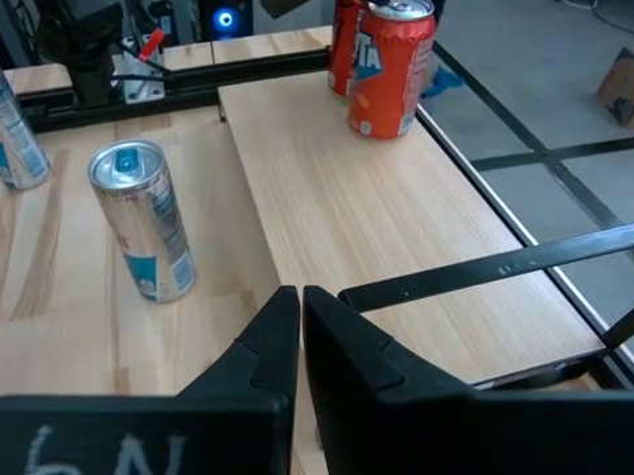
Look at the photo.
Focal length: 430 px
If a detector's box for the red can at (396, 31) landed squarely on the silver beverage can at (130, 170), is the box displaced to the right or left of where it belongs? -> left
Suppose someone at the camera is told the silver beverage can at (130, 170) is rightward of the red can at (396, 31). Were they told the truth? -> no
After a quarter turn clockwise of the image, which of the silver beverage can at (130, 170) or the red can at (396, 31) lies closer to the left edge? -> the silver beverage can
